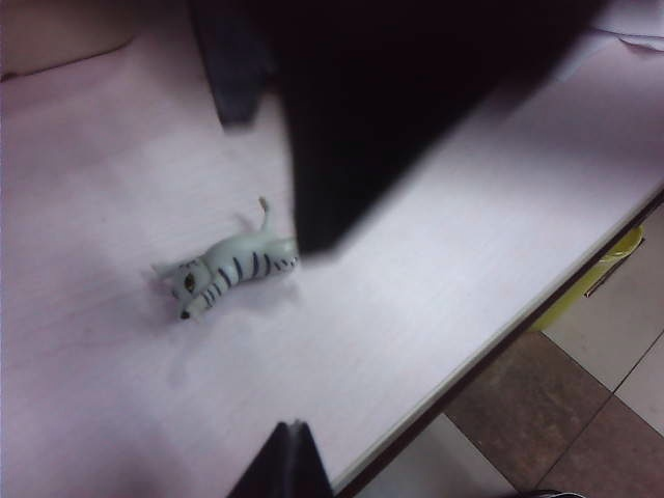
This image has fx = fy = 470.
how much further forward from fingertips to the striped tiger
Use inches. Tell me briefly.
Close to 3.4 inches.

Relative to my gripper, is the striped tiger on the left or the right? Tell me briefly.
Hmm, left.

